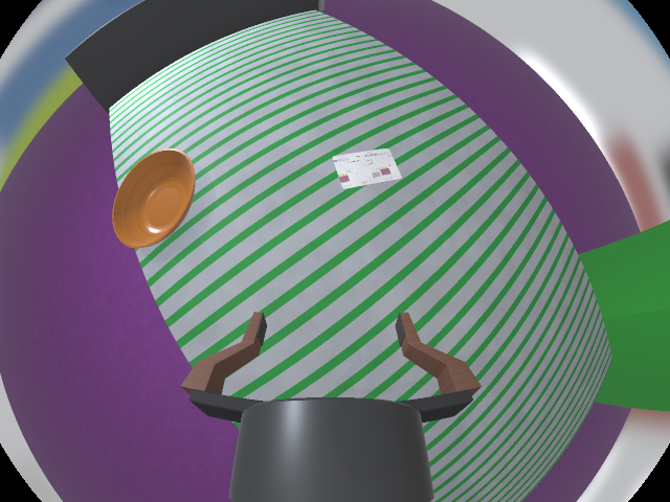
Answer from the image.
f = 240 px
### the depth at the bowl at (154, 198)?
10.9 in

### Camera distance of the card at (365, 167)?
12.3 in

### how far away is the card at (365, 167) from the bowl at (154, 198)
12.2 in

### Say the depth of pixel (264, 130).
12.5 in

### From this vantage point, how far off is pixel (227, 82)?
13.6 in

### Is pixel (285, 20) nearer than 8 in to the camera or not? True or false?
false

### Which one's nearer, pixel (95, 273) or pixel (184, 227)?
pixel (184, 227)

